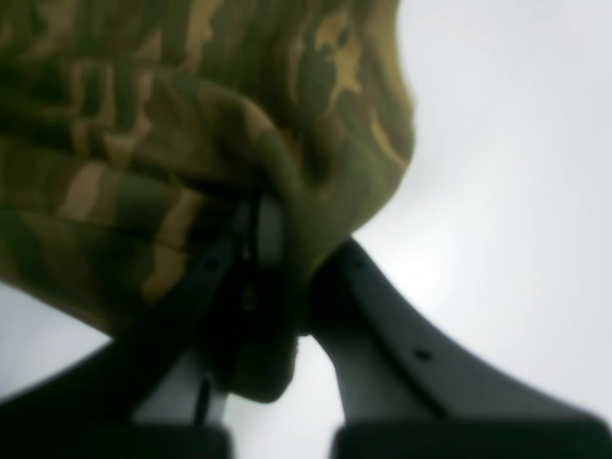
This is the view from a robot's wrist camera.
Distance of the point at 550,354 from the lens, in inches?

Roughly 10.5 in from the viewpoint.

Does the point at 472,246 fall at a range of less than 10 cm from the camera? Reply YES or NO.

NO

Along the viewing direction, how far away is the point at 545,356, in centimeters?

I'd say 26.7 cm.

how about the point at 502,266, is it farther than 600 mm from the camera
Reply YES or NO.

NO

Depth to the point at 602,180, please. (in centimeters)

I'd say 26.5 cm.

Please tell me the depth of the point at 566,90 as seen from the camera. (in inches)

10.0 in or so.

